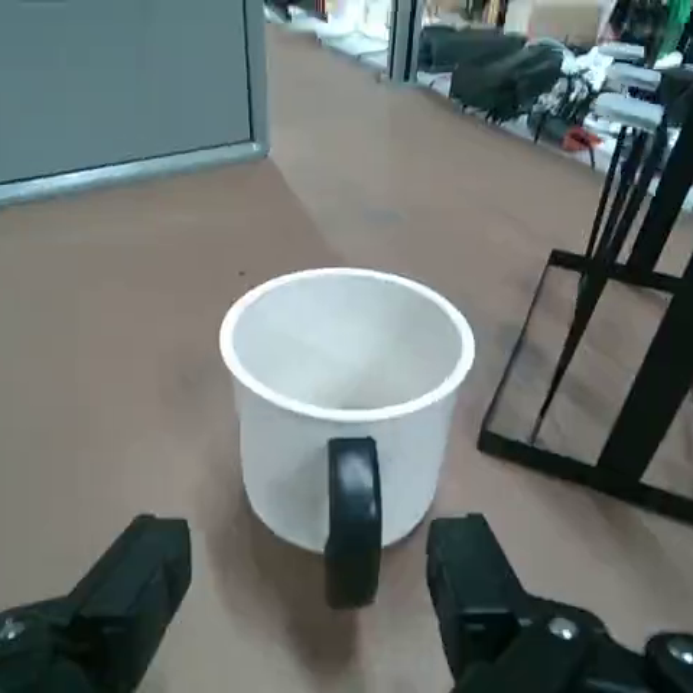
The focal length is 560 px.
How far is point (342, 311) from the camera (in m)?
0.25
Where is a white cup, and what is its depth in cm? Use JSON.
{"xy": [348, 361], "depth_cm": 26.9}
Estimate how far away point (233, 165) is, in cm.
59.7
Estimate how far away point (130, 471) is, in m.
0.26
